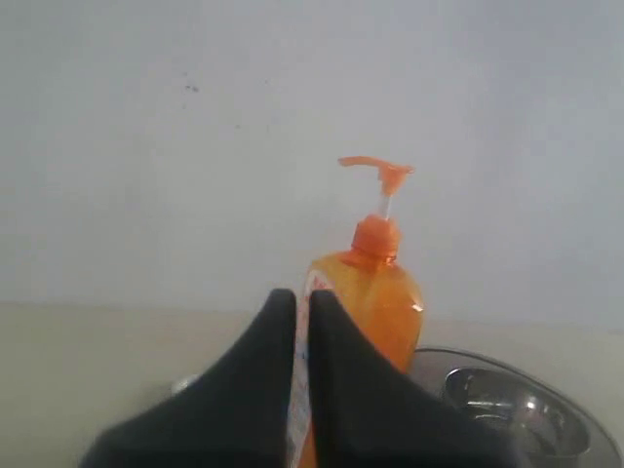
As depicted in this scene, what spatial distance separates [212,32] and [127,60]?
108 millimetres

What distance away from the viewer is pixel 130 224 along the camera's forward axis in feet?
2.121

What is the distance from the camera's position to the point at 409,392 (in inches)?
2.81

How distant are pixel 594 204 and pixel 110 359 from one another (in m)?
0.770

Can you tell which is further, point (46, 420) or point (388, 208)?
point (388, 208)

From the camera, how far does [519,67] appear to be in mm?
696

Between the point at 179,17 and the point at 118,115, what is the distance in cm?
14.2

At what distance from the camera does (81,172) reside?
61.2 centimetres

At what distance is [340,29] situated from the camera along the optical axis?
0.625 metres

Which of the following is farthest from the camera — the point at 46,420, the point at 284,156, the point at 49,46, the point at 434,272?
the point at 434,272

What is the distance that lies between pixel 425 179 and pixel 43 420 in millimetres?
559

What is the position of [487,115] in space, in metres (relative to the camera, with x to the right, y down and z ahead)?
(0.263, -0.142, 0.711)

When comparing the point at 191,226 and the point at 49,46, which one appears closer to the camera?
the point at 49,46

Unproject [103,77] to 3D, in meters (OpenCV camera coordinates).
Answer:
(-0.249, -0.162, 0.585)

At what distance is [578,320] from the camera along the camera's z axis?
0.900 m

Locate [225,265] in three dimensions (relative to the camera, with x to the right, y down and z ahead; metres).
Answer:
(-0.122, 0.079, 0.700)

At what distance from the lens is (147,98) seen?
23.74 inches

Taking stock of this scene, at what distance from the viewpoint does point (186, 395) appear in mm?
67

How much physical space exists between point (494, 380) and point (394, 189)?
291mm

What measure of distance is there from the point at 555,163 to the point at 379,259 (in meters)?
0.547

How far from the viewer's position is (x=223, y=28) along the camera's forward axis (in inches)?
23.44

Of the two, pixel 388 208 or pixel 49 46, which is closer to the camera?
pixel 49 46

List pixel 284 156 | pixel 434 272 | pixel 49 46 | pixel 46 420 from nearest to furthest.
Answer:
pixel 46 420 → pixel 49 46 → pixel 284 156 → pixel 434 272
